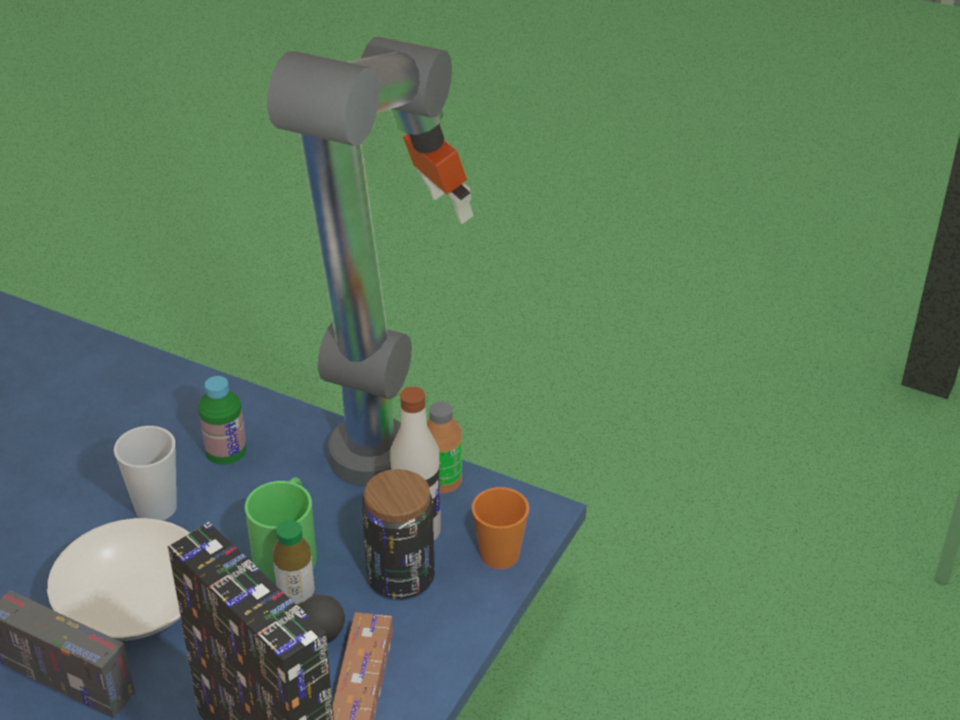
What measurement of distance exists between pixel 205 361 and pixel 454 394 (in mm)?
559

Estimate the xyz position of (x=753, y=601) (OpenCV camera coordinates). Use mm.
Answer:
(509, 449, 2904)

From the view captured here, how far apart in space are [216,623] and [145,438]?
18.49 inches

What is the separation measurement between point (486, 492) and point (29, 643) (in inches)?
22.41

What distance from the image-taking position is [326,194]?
68.77 inches

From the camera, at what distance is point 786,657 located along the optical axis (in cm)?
280.4

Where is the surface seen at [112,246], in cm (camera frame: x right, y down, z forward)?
(-88.3, -27.3, 375.3)

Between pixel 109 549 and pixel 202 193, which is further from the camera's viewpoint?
pixel 202 193

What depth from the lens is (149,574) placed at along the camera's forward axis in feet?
6.38

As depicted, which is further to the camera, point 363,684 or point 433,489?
point 433,489

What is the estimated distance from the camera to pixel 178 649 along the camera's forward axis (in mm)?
1860

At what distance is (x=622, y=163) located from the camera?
4033 mm

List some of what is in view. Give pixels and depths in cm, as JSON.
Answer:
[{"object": "jar", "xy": [398, 534], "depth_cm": 183.9}, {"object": "mug", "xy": [273, 511], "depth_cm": 196.4}]

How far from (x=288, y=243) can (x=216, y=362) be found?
1.503ft

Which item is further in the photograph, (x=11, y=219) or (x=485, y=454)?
(x=11, y=219)

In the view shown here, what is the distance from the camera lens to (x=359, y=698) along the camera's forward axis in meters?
1.76

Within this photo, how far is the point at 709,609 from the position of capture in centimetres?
288.9

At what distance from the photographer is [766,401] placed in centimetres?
333.0
